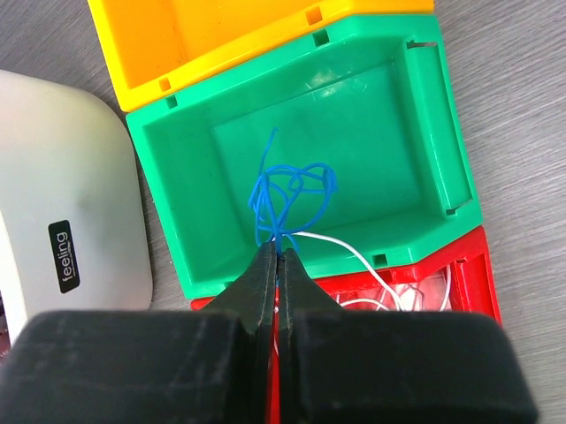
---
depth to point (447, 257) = 0.182 m
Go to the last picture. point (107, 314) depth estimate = 0.034 m
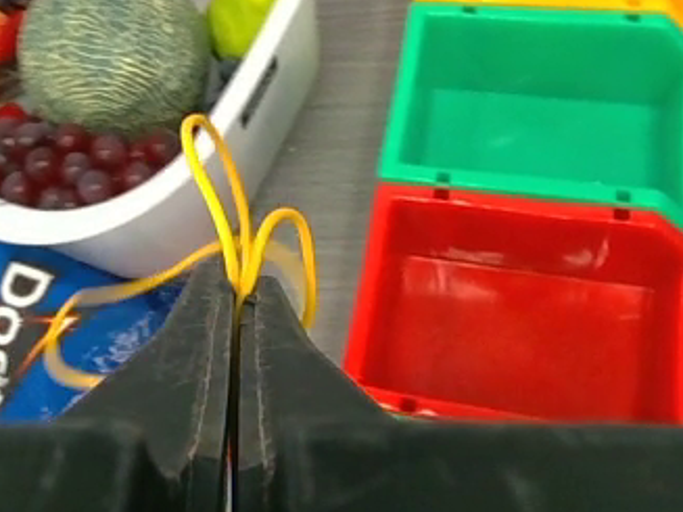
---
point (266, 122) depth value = 0.475 m
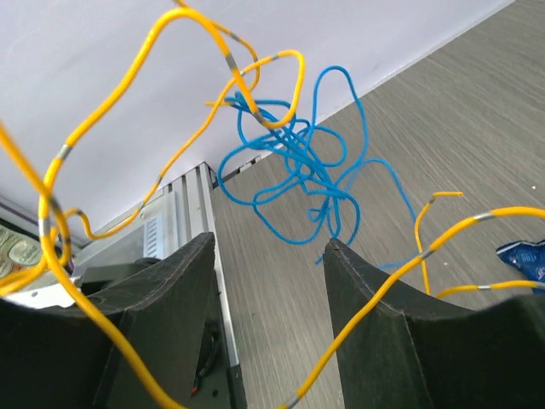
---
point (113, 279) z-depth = 0.264 m
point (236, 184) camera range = 0.492 m
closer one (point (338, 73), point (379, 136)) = Point (379, 136)
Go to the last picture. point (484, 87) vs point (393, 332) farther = Point (484, 87)
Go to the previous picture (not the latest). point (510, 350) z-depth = 0.477 m
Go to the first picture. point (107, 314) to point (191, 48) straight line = 0.268 m
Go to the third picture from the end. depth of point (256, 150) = 0.263 m
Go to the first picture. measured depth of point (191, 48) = 0.261 m
